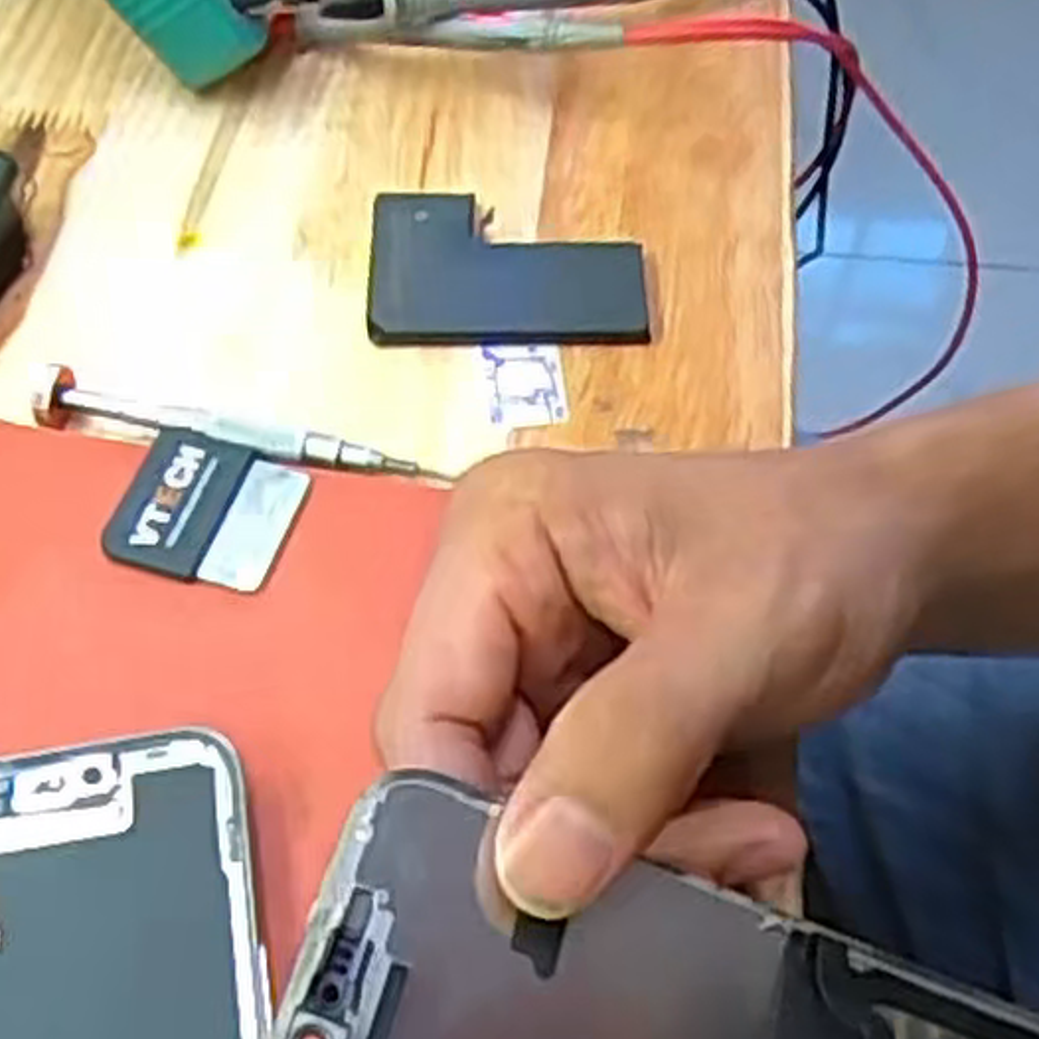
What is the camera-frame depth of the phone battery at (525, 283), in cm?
38.5
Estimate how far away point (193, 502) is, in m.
0.330
